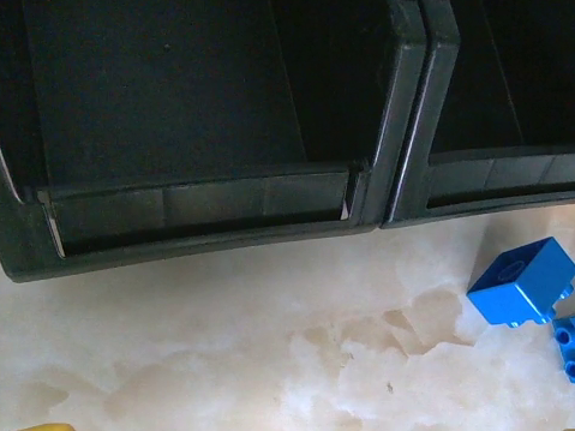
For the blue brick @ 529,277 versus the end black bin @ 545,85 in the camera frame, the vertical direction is down.
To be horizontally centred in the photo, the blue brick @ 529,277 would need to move left.
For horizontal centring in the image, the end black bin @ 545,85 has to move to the left.
